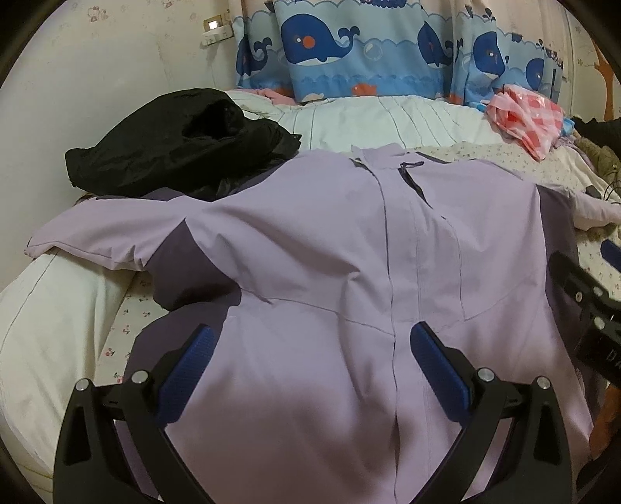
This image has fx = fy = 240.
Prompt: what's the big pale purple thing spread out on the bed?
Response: a jacket

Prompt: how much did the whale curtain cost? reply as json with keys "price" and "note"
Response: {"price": null, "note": "can't tell the price from a photo"}

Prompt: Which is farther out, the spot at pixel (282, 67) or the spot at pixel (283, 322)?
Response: The spot at pixel (282, 67).

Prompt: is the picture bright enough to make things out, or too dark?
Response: bright enough

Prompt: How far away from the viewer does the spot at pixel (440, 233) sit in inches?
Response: 8.2 inches.

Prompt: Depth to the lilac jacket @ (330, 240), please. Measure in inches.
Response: 7.9 inches.

